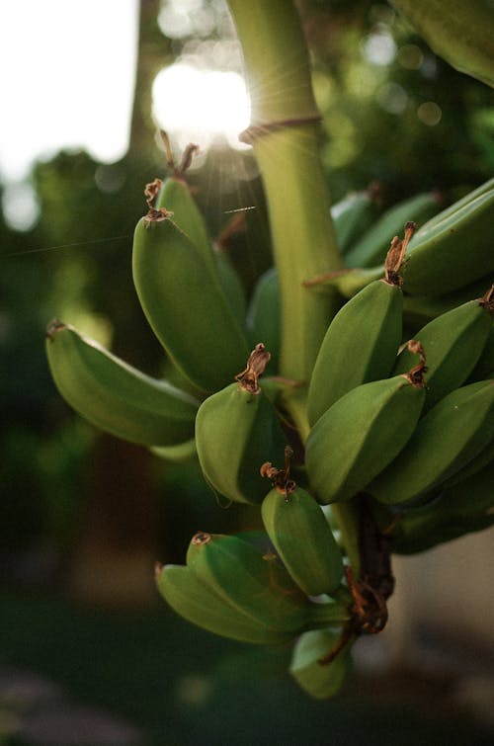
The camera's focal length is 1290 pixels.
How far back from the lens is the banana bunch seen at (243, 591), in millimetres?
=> 635
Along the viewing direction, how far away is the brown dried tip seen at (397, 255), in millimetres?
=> 604
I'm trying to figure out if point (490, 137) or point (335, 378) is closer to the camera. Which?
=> point (335, 378)
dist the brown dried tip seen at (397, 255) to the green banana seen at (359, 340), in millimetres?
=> 45
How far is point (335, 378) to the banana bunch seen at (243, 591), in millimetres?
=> 114
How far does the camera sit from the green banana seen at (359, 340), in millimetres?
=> 616
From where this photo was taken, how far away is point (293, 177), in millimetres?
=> 659
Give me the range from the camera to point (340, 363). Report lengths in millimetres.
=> 625
